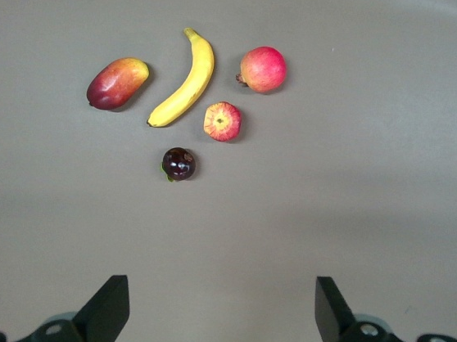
[INFO] fingertip distance (the dark fruit at (178,160)): 420 millimeters
[INFO] estimated depth of the small red apple at (221,124): 540 millimeters
[INFO] in-plane offset from the tool axis to the small red apple at (221,124): left 25 millimeters / up 111 millimeters
